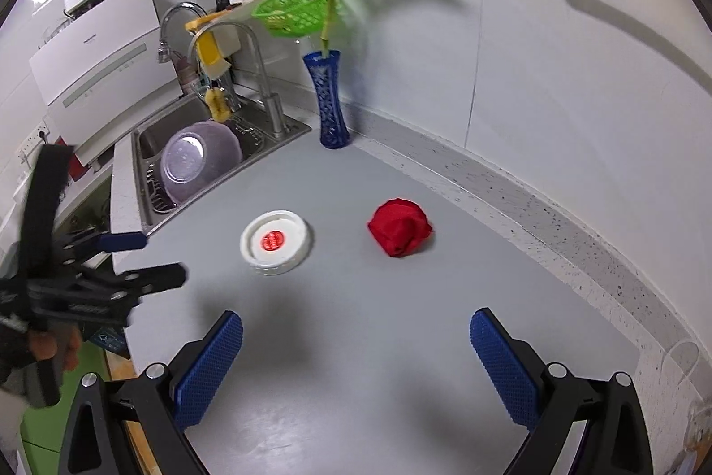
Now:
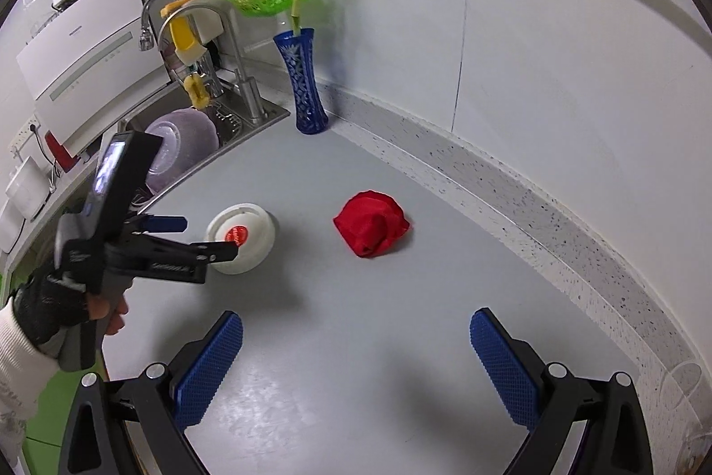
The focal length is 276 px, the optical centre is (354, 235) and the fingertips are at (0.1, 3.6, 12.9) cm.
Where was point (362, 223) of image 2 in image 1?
[394, 226]
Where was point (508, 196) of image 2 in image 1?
[516, 202]
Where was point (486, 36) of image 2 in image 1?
[496, 64]
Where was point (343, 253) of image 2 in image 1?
[375, 254]
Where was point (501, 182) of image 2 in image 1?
[509, 190]
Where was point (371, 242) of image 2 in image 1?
[401, 243]
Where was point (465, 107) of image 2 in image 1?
[477, 125]
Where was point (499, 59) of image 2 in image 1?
[508, 84]
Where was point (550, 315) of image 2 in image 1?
[555, 305]
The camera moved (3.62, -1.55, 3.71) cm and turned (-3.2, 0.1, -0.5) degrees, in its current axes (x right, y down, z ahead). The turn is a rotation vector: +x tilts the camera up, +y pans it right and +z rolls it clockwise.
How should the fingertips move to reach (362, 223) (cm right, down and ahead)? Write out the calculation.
Match in image 1: (394, 226)
Lens distortion: small
Corrected for the turn = (394, 226) rotated by (3.2, -0.1, 0.5) degrees = (394, 211)
Shift in x = 394 - 362 = 32 px
Pixels from centre = 394 - 354 = 40 px
Depth = (focal length · move right - pixels from centre · move ahead) / shift = (276 · 3.62 - 40 · 3.71) / 32 = (999.12 - 148.4) / 32 = 850.72 / 32 = 26.6 cm
Right of the camera = (x - centre x) · depth / focal length = (362 - 354) · 26.6 / 276 = 0.8 cm
Down from the camera = (y - centre y) · depth / focal length = (223 - 235) · 26.6 / 276 = -1.2 cm
Offset = (right, down, depth) - fingertips = (0.8, -1.2, 26.6) - (0.1, 3.6, 12.9) = (0.7, -4.8, 13.7) cm
Between the fingers? no
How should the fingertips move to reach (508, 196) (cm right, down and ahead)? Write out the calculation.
Match in image 1: (516, 202)
Lens distortion: too large to triangulate
Estimated depth ≈ 28.7 cm
Right of the camera ≈ 18.2 cm
Down from the camera ≈ -4.6 cm
Offset = (right, down, depth) - fingertips = (18.2, -4.6, 28.7) - (0.1, 3.6, 12.9) = (18.1, -8.2, 15.8) cm
Between the fingers? no
